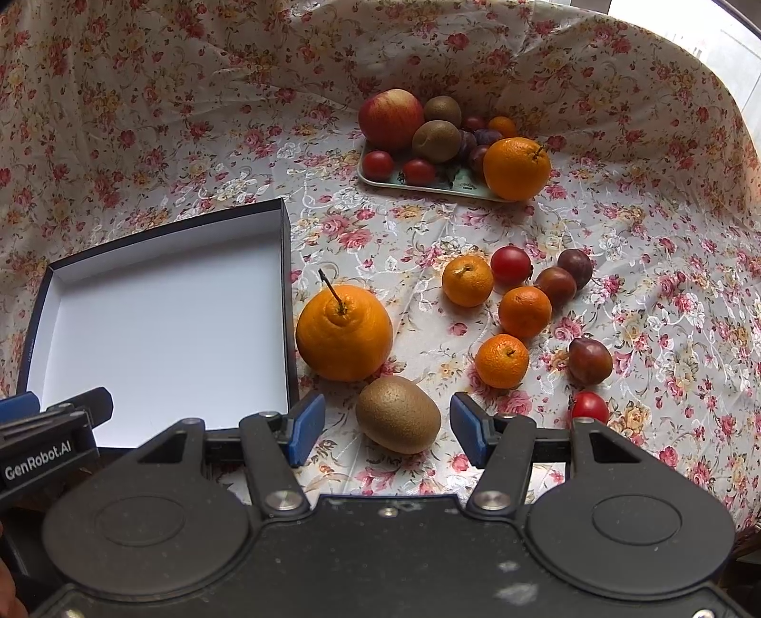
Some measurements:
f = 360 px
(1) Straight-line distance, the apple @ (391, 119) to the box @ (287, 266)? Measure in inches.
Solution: 7.6in
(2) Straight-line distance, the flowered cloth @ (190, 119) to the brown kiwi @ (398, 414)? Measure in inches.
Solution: 17.3in
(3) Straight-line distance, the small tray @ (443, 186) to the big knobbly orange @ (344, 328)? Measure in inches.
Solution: 8.7in
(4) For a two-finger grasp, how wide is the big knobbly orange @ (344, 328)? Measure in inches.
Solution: 2.6in
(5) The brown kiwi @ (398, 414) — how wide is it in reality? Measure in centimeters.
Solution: 5.6cm
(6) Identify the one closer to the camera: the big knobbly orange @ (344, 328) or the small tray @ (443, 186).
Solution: the big knobbly orange
